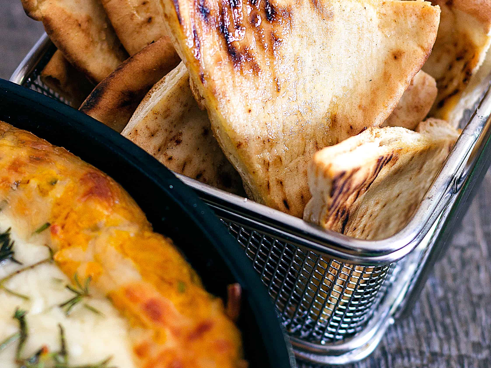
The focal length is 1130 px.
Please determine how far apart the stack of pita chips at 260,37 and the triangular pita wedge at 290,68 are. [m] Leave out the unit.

0.013

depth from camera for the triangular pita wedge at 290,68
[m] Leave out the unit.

0.327

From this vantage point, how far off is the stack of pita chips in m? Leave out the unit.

0.322

